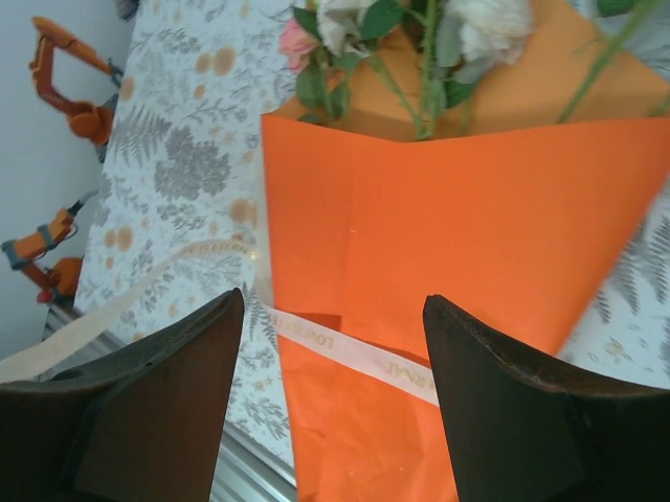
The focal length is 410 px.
### How far must the end effector move forward until its tips are level with the cream ribbon?
Approximately 2.2 inches.

### In image terms, is the orange paper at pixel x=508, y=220 left of the end effector? Reply YES or NO.
NO.

### Measure the sideways offset of the cream ribbon from the jaws.
Right by 2.4 inches.

### In gripper-forward terms, how far away is the orange paper from the tips?
Approximately 5.3 inches.

